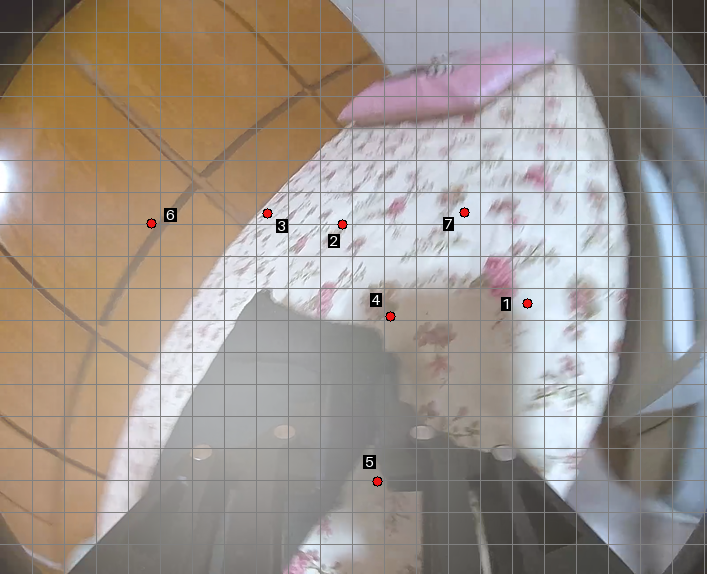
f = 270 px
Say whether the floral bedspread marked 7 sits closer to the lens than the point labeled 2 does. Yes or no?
Yes
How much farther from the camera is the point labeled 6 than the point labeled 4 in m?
0.255 meters
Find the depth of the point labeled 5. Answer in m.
0.110 meters
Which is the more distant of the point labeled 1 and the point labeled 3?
The point labeled 3
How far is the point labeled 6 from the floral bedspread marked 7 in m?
0.544 meters
